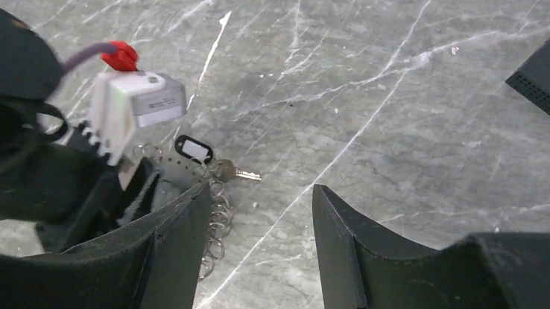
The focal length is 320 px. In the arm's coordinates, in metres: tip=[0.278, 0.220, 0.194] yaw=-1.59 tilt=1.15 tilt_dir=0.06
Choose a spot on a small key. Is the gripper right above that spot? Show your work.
Small key: pixel (227, 172)
Where the gripper would land: (302, 218)
Offset right in the picture ≈ -0.079 m
Offset up in the picture ≈ 0.049 m
Picture right, in the arm's axes = (cos(yaw), sin(yaw)) = (cos(-1.59), sin(-1.59)) = (-0.019, -1.000)
Picture up, in the arm's axes = (-sin(yaw), cos(yaw)) = (1.000, -0.019)
Move = offset right * picture right + offset up * picture up = -0.079 * (-0.019, -1.000) + 0.049 * (1.000, -0.019) = (0.051, 0.078) m
New position = tip + move = (0.278, 0.220) + (0.051, 0.078) = (0.329, 0.298) m
Distance to move = sqrt(0.051^2 + 0.078^2) = 0.093 m
Lined up (within 0.02 m)? 0.093 >= 0.02, so no
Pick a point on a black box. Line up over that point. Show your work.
Black box: pixel (548, 79)
Where the gripper would land: (302, 218)
Offset right in the picture ≈ 0.234 m
Offset up in the picture ≈ 0.122 m
Picture right, in the arm's axes = (cos(yaw), sin(yaw)) = (cos(-1.59), sin(-1.59)) = (-0.019, -1.000)
Picture up, in the arm's axes = (-sin(yaw), cos(yaw)) = (1.000, -0.019)
Move = offset right * picture right + offset up * picture up = 0.234 * (-0.019, -1.000) + 0.122 * (1.000, -0.019) = (0.118, -0.236) m
New position = tip + move = (0.278, 0.220) + (0.118, -0.236) = (0.396, -0.016) m
Distance to move = sqrt(0.118^2 + (-0.236)^2) = 0.264 m
Lined up before moving (within 0.02 m)? 0.264 >= 0.02, so no
